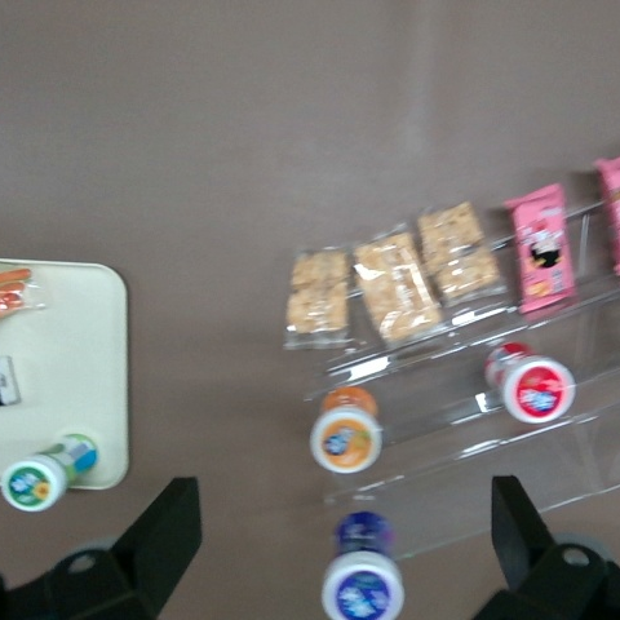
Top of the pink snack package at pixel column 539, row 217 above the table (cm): 7
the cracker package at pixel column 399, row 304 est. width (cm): 7
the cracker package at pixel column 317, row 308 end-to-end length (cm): 11
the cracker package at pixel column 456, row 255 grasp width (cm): 7
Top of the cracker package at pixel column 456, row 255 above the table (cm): 6
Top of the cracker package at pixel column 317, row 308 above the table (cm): 6
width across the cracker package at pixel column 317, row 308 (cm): 6
